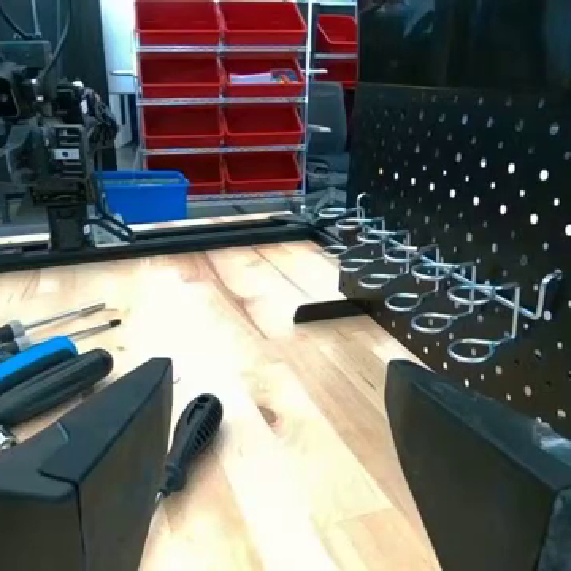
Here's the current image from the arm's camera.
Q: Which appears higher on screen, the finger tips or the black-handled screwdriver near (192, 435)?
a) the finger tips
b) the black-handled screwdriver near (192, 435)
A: a) the finger tips
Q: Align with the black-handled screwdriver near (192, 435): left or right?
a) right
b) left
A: b) left
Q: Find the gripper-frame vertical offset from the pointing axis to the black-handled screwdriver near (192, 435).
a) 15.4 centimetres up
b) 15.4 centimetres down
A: b) 15.4 centimetres down
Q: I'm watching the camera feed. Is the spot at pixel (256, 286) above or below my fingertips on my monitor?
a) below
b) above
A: b) above
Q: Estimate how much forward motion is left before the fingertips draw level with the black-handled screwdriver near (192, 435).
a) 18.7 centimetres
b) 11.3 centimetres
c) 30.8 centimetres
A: a) 18.7 centimetres
